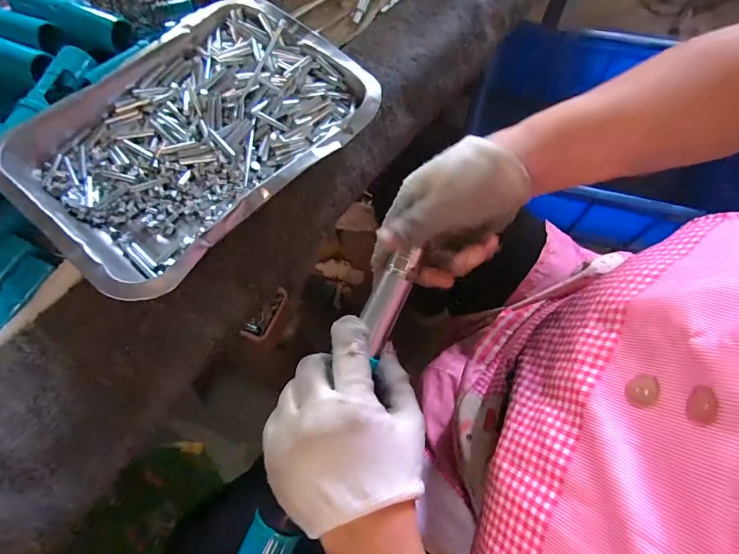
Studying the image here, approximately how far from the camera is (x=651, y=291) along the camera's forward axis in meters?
0.22

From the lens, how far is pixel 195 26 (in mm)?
361

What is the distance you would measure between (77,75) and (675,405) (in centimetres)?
45.7

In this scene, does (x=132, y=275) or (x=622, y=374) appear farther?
(x=132, y=275)

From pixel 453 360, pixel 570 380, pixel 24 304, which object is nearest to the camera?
pixel 570 380

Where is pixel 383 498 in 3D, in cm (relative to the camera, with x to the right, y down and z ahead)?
(0.8, 11.8, 21.4)

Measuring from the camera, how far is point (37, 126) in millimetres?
316

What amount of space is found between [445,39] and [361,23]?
8.9cm

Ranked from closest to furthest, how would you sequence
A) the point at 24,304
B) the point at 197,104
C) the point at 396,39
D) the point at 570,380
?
1. the point at 570,380
2. the point at 24,304
3. the point at 197,104
4. the point at 396,39

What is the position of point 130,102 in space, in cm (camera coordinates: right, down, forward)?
(-18.8, -13.7, 33.4)

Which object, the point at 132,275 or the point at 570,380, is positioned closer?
the point at 570,380

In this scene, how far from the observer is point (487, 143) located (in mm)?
259

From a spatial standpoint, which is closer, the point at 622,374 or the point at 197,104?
the point at 622,374

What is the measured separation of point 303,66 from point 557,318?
287mm

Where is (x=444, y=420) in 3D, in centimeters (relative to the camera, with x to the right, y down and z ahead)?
(8.2, 15.5, 43.5)

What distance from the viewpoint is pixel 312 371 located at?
0.26 metres

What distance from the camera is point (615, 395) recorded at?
0.20m

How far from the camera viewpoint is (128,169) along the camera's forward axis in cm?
32.0

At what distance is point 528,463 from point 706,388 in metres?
0.10

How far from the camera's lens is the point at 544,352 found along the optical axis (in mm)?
265

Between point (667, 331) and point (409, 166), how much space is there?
27.9 cm

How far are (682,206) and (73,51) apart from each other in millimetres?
687

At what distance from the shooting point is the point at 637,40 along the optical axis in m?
0.62
